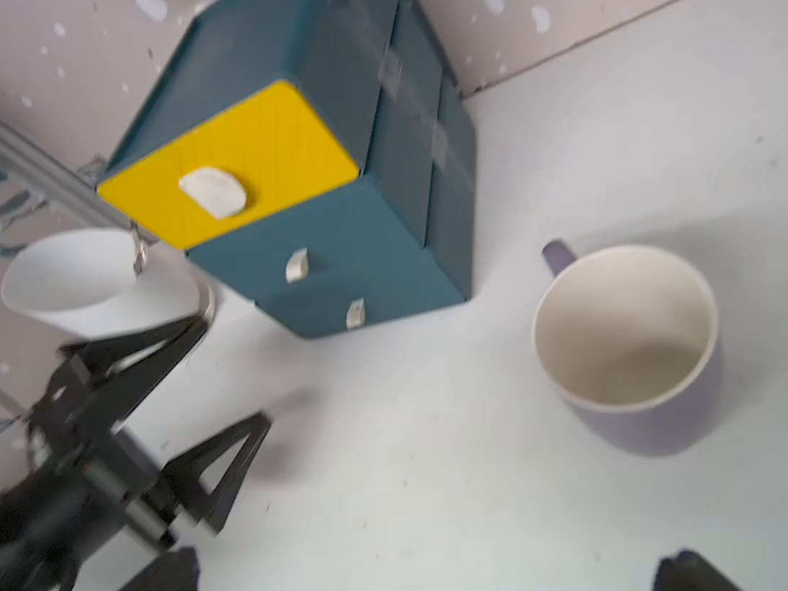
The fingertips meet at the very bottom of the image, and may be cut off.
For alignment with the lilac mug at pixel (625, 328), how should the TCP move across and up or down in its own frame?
Right 0.116 metres, then down 0.053 metres

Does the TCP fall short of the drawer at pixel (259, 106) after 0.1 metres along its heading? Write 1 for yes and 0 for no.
1

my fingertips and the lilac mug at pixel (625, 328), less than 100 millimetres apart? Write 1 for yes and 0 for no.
0

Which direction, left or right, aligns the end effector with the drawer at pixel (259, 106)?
Left

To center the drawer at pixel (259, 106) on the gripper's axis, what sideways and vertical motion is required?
Left 0.092 metres, then up 0.057 metres

